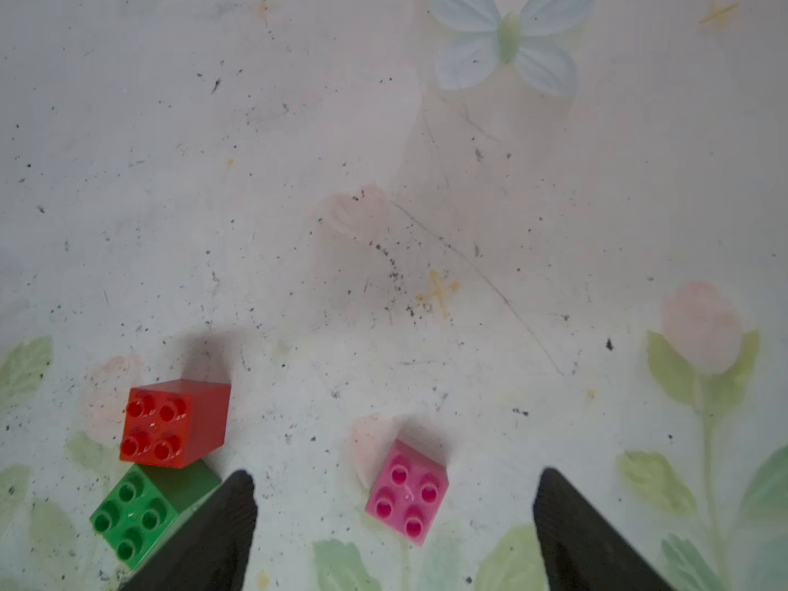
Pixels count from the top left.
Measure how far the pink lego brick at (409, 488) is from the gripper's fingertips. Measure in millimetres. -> approx. 102 millimetres
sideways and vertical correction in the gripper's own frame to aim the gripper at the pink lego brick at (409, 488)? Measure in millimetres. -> right: 7 millimetres, then down: 84 millimetres
